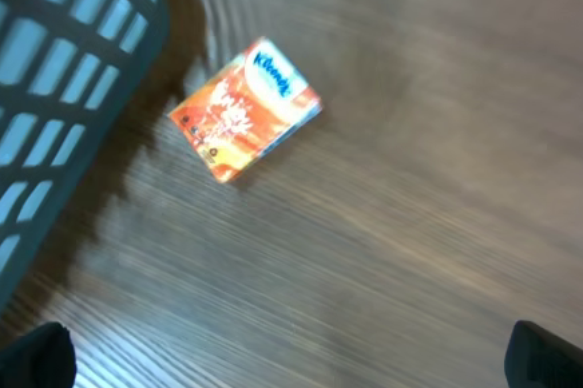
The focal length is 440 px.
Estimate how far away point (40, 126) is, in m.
0.199
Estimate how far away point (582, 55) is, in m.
0.248
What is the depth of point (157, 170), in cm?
28.1
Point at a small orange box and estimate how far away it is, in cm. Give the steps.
Pixel: (256, 102)
Endpoints: (195, 148), (296, 70)
Span in pixels = √((296 - 195)² + (148 - 70)²) = 128 px
True span ≈ 7.2 cm
Distance = focal length × true span / span in pixels = 440 × 7.2 / 128 = 24.8 cm
